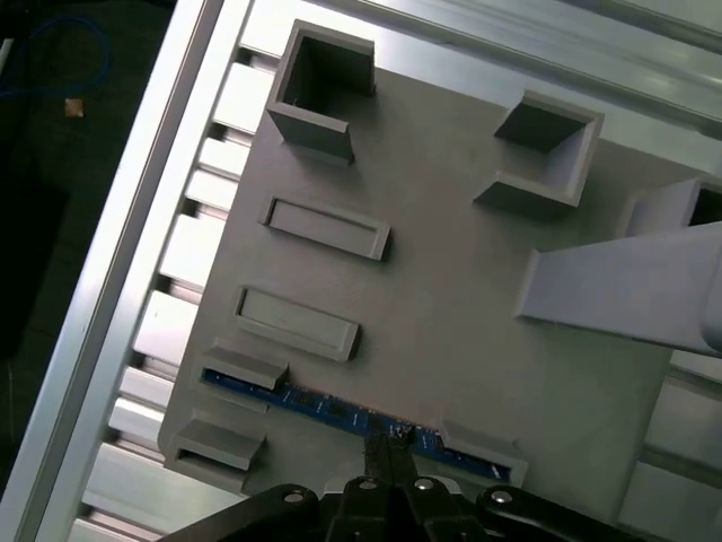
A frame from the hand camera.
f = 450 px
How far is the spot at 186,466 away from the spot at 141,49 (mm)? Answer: roughly 1112 millimetres
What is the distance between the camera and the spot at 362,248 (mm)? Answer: That's 200 millimetres.
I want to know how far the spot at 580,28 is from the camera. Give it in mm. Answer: Estimated at 215 millimetres.
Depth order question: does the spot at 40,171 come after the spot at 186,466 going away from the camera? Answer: yes
